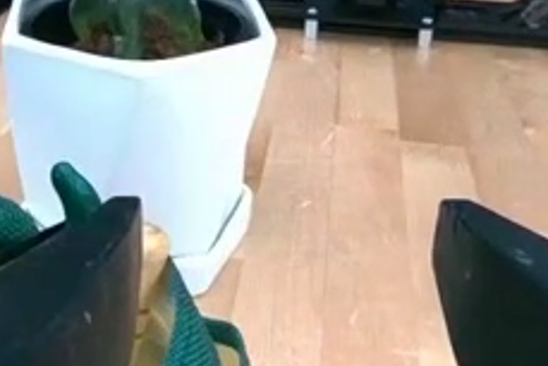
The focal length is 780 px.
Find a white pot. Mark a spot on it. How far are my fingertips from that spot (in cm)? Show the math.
Where the fingertips would meet: at (287, 231), depth ≈ 11.0 cm
White pot: at (147, 123), depth ≈ 33.6 cm
Forward = object depth - fingertip depth = 33.6 - 11.0 = 22.6 cm
Right of the fingertips ≈ -4.0 cm
Down from the fingertips ≈ -0.7 cm
Total distance = sqrt(forward^2 + right^2 + down^2) = sqrt(22.6^2 + (-4.0)^2 + (-0.7)^2) = 23.0 cm
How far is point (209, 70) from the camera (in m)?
0.33
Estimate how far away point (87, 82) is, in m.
0.33
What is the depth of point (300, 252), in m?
0.45
